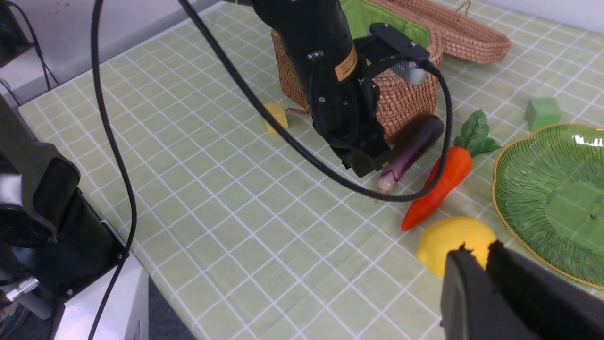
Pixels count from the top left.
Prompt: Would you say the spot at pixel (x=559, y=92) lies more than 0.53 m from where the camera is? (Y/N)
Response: Y

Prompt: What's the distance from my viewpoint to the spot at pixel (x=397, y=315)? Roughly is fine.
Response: Its depth is about 47 cm.

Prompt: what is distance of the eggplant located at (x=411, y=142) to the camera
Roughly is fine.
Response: I'd estimate 60 cm.

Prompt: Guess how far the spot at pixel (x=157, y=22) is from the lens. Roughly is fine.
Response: Looks like 104 cm.

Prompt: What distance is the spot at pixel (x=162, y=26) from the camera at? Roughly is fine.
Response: Somewhere near 105 cm.

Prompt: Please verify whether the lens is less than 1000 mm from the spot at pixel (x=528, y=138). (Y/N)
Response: Y

